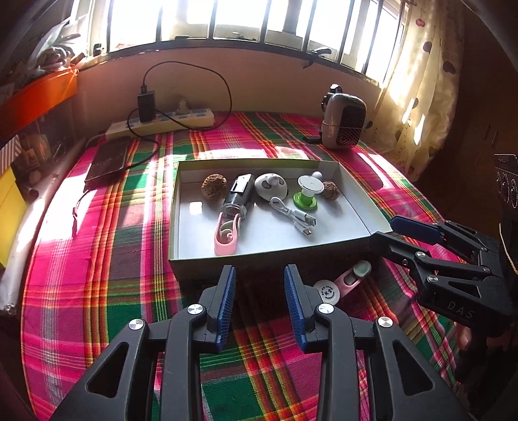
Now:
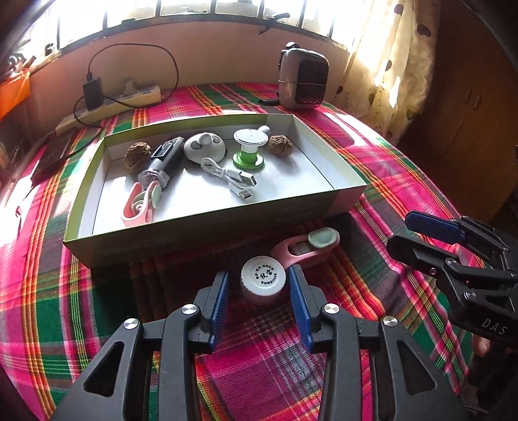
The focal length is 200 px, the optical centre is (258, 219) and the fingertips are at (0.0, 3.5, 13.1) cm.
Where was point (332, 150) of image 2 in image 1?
[367, 196]
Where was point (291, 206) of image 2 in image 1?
[345, 247]
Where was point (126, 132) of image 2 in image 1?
[201, 162]
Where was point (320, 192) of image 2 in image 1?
[362, 237]
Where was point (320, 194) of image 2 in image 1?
[362, 238]
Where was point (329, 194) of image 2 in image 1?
[369, 239]
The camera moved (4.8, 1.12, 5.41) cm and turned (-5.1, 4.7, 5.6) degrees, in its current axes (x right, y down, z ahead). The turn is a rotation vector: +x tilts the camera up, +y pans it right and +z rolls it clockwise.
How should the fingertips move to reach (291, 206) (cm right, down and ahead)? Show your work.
In image 1: (345, 247)
Lens distortion: too large to triangulate
Estimated depth ~ 13.9 cm
Right of the camera = (x - centre x) * depth / focal length = (291 - 258) * 13.9 / 200 = 2.3 cm
Down from the camera = (y - centre y) * depth / focal length = (206 - 219) * 13.9 / 200 = -0.9 cm
From the fingertips = (right, down, depth) - fingertips = (2.3, -0.9, 13.9) - (0.0, 3.5, 13.1) = (2.3, -4.4, 0.8) cm
Between the fingers? no
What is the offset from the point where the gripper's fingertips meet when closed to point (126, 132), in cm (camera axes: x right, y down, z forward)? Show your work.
In image 1: (201, 162)
Lens distortion: too large to triangulate
Estimated depth ~ 17.2 cm
Right of the camera ~ -14.9 cm
Down from the camera ~ -9.8 cm
From the fingertips = (right, down, depth) - fingertips = (-14.9, -9.8, 17.2) - (0.0, 3.5, 13.1) = (-14.9, -13.3, 4.1) cm
Between the fingers? no
